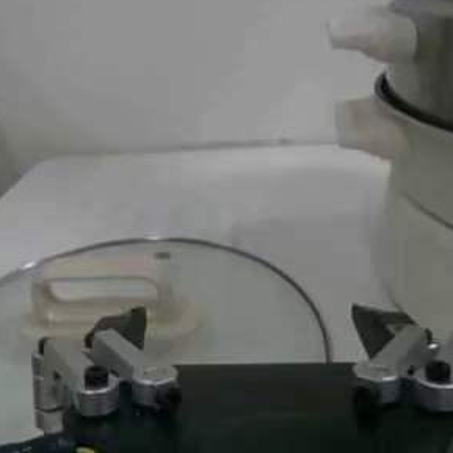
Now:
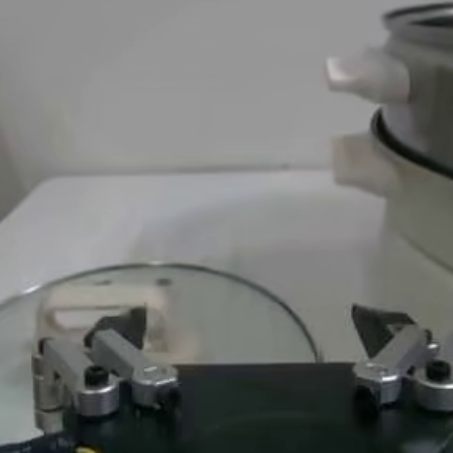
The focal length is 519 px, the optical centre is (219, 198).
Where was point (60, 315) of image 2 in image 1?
[57, 288]
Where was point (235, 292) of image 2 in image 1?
[237, 264]
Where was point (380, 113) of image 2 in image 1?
[384, 76]
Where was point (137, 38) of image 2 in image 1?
[132, 11]
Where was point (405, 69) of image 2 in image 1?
[411, 25]
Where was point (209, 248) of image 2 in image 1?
[209, 222]
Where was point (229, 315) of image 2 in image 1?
[231, 287]
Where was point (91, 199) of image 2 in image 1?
[89, 177]
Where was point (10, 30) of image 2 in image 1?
[2, 5]
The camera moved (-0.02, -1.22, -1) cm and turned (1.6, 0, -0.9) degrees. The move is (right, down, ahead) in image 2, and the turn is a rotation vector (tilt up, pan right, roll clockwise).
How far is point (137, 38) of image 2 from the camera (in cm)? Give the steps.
Same point in image 1: (132, 11)
Lens distortion: small
Without the rotation = (132, 11) rotated by (-1.6, 0, 0.9) degrees = (136, 26)
Disparity in y = 26 - 38 = -12 px
Pixels from centre = 26 - 198 = -172 px
Depth = (focal length * move down - pixels from centre * move ahead) / disparity = (519 * (-1.22) - (-172) * (-1)) / (-12) = (-633.18 - 172) / (-12) = -805.18 / (-12) = 67.1 cm
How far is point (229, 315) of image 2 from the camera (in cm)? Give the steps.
Same point in image 1: (231, 287)
Lens distortion: small
Without the rotation = (231, 287) rotated by (-1.6, 0, 0.9) degrees = (230, 302)
Disparity in y = 302 - 315 = -13 px
Pixels from centre = 302 - 198 = 104 px
Depth = (focal length * move down - pixels from centre * move ahead) / disparity = (519 * (-1.22) - 104 * (-1)) / (-13) = (-633.18 - (-104)) / (-13) = -529.18 / (-13) = 40.7 cm
